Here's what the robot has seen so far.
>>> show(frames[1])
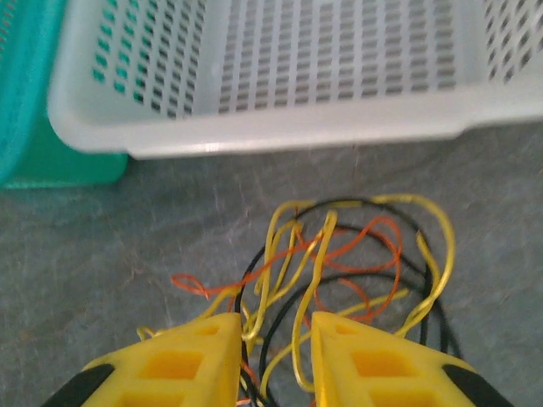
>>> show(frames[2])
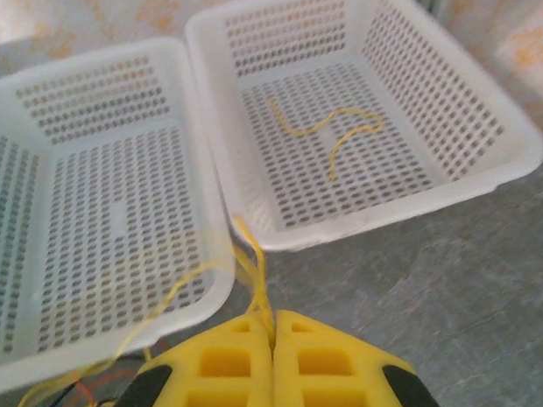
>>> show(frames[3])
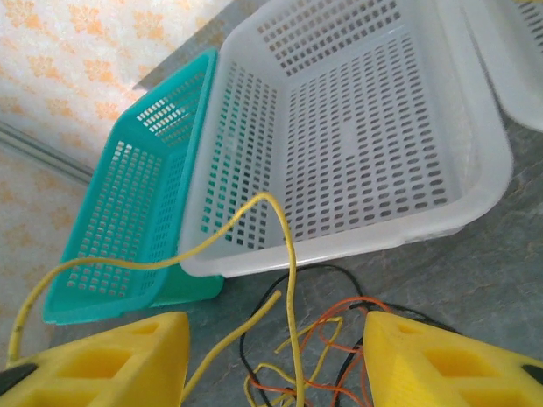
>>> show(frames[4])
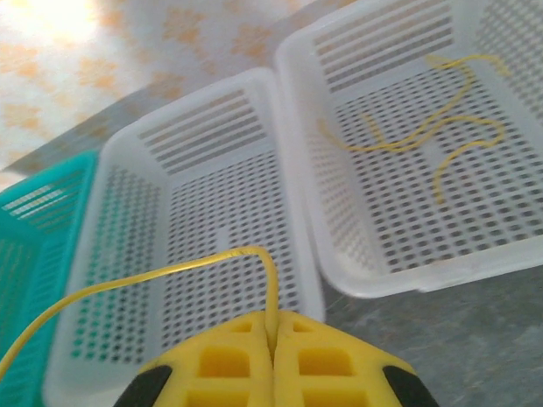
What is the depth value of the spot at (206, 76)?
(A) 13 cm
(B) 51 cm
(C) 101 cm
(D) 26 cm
(B)
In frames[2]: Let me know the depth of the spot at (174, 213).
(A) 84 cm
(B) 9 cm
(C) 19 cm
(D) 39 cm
(D)
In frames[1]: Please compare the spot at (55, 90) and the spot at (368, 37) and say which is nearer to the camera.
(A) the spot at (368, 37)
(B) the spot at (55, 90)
(B)
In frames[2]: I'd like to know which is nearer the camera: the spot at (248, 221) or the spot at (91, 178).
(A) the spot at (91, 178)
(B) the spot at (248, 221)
(B)
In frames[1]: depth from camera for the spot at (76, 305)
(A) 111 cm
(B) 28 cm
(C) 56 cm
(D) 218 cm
(B)
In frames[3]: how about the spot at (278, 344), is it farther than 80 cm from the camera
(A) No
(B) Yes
(A)
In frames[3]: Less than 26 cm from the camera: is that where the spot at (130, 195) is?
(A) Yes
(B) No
(B)
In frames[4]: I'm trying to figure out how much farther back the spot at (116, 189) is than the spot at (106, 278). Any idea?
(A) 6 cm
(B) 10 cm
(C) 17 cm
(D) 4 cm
(A)
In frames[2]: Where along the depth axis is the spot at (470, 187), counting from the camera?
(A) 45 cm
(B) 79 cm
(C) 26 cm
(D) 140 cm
(C)
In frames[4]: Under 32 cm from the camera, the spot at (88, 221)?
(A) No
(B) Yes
(A)
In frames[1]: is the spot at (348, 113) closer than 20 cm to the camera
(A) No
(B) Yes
(B)
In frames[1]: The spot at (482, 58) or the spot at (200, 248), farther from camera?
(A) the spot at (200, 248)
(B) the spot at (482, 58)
(A)
